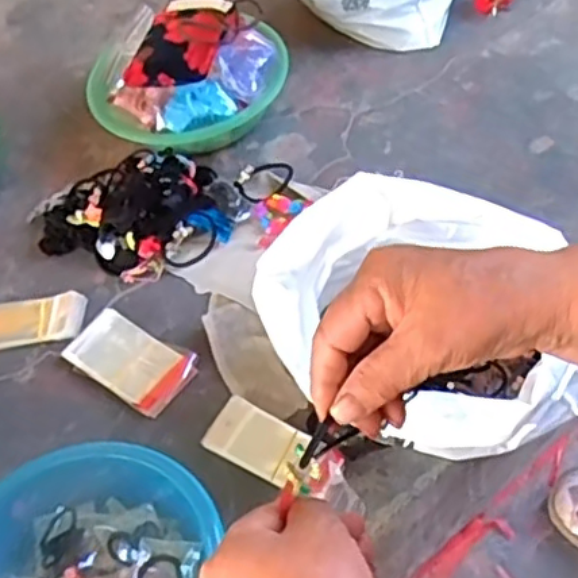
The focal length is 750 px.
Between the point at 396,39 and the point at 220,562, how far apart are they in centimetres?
85.2

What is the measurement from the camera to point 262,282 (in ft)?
2.201

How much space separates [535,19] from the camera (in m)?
1.017

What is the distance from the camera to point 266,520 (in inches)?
13.92

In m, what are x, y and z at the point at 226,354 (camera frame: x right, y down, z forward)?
(-0.061, 0.066, 0.776)

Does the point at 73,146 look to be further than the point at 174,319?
Yes

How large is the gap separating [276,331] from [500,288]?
35.8cm

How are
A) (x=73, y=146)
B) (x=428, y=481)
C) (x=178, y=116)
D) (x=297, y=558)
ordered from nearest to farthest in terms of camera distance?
(x=297, y=558), (x=428, y=481), (x=178, y=116), (x=73, y=146)

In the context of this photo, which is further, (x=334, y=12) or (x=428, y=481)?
(x=334, y=12)

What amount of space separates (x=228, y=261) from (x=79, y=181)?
0.215 meters

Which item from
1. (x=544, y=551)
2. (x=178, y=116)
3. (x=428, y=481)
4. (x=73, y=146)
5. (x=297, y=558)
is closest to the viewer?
(x=297, y=558)

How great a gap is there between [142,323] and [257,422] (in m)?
0.176

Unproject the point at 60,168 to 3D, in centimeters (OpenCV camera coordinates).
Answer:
(-27.8, -14.9, 97.1)

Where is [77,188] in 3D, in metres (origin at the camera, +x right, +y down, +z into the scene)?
(-0.242, -0.117, 0.915)

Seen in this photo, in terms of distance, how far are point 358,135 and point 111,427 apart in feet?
1.470

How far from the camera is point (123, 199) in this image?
84.5 centimetres

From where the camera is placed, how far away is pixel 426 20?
1009mm

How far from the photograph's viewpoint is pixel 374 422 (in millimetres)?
347

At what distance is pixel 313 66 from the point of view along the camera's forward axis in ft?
3.417

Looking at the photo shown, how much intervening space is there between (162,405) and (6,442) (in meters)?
0.152

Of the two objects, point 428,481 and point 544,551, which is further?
point 544,551

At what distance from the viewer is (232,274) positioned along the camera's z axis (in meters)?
0.824

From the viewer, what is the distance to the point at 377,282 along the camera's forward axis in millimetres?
330
